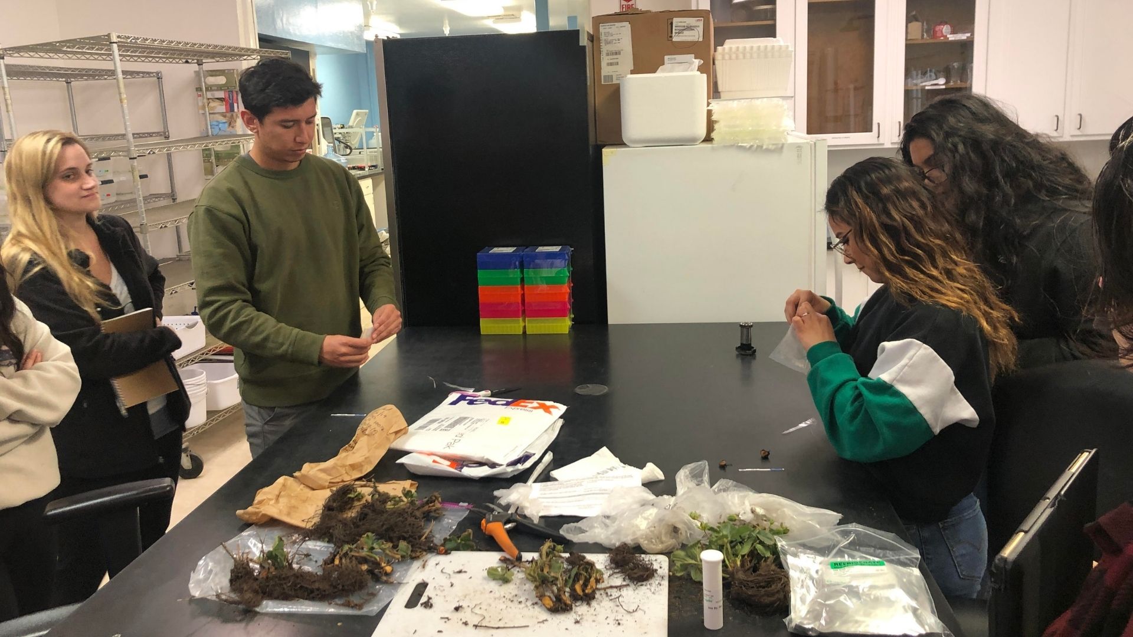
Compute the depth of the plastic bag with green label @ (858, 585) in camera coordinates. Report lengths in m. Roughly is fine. 1.5
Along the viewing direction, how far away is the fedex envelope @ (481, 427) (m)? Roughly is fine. 2.1
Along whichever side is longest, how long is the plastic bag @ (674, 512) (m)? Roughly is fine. 0.4
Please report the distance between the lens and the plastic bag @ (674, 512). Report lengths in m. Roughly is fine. 1.6
